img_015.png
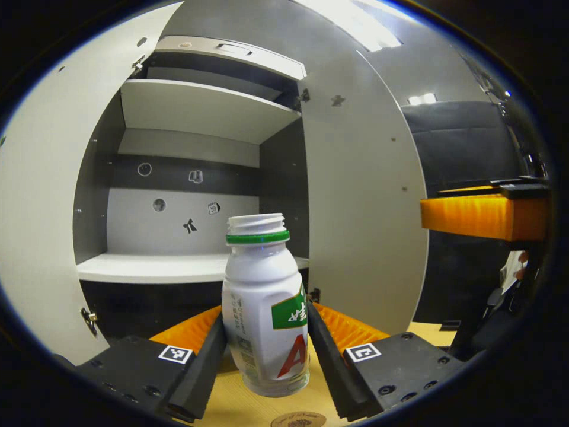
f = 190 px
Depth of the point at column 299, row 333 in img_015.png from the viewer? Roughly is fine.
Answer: The point at column 299, row 333 in img_015.png sits about 0.10 m away.
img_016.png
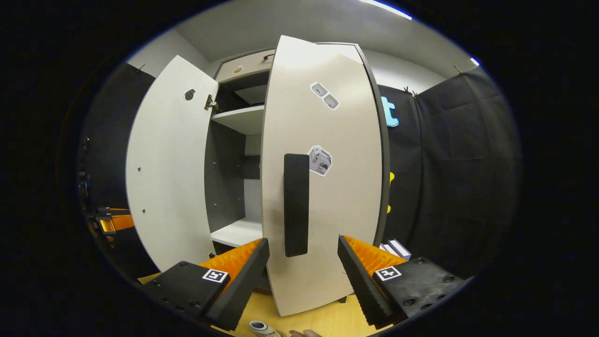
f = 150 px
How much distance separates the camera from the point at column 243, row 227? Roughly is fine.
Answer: Somewhere near 0.49 m.
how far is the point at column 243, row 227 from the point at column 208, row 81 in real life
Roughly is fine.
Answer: It's about 0.59 m.
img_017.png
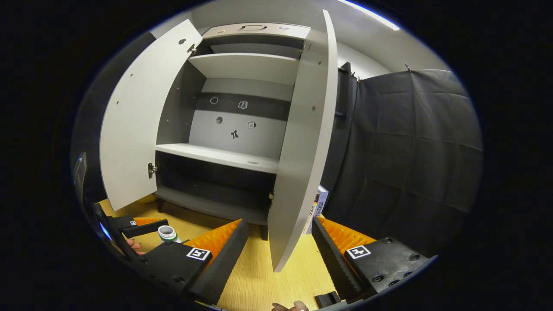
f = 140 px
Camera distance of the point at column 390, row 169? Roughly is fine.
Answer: Roughly 0.68 m from the viewpoint.
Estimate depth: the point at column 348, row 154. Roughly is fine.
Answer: I'd estimate 1.06 m.
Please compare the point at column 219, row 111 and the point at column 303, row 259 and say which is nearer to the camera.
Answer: It looks like the point at column 303, row 259 is nearer.
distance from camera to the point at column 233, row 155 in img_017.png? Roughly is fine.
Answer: Somewhere near 0.51 m.
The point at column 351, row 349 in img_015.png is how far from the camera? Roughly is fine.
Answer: That's 0.06 m.
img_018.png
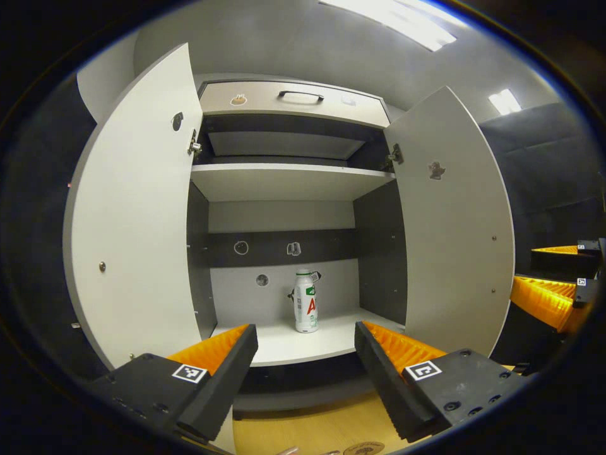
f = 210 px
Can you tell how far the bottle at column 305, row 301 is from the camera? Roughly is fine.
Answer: Somewhere near 0.50 m.
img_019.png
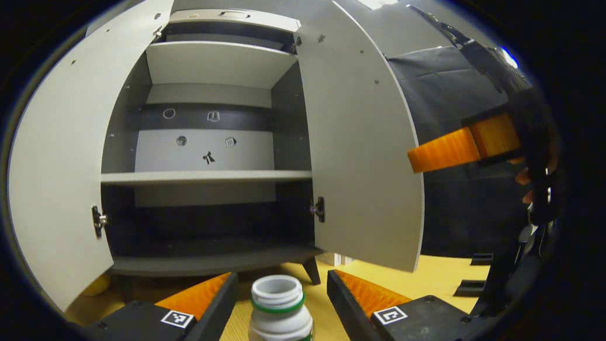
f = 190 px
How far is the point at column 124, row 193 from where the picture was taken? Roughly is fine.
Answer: Somewhere near 0.30 m.
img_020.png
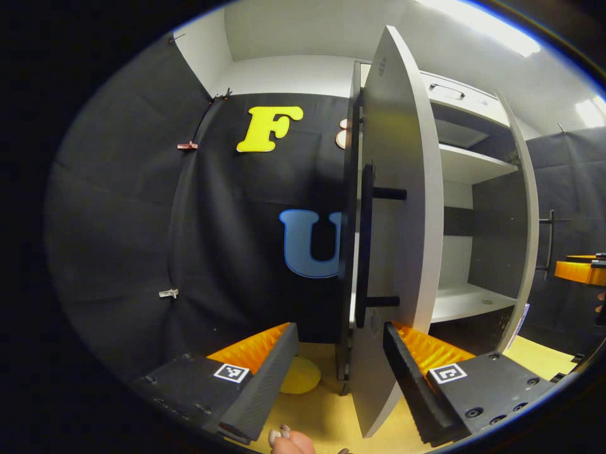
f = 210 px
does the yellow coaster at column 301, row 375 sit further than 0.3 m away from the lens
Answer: yes
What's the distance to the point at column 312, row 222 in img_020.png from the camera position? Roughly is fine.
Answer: About 0.84 m.
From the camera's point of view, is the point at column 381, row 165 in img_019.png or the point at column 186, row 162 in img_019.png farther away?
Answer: The point at column 186, row 162 in img_019.png lies farther out.
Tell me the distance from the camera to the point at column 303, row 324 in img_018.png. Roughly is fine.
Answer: 0.49 m from the camera.
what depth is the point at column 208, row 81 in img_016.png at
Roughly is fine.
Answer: Around 0.33 m.
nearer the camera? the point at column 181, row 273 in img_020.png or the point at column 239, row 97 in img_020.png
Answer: The point at column 181, row 273 in img_020.png, I think.
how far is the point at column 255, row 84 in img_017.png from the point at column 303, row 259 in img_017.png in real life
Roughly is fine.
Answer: I'd say 0.93 m.
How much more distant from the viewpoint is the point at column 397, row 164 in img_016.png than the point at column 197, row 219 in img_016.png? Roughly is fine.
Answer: 0.53 m.
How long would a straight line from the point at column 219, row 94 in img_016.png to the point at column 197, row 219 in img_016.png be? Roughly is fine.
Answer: I get 0.48 m.
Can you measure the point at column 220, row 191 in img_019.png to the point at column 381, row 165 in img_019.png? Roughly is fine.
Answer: Roughly 0.45 m.
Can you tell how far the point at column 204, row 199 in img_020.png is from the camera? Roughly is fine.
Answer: Depth: 0.80 m.
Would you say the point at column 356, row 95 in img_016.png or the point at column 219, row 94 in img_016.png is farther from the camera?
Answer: The point at column 219, row 94 in img_016.png is farther.
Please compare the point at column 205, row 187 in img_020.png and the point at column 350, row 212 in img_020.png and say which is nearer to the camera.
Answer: Going with the point at column 350, row 212 in img_020.png.
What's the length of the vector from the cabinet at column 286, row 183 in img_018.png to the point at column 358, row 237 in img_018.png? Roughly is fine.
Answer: They're about 0.34 m apart.
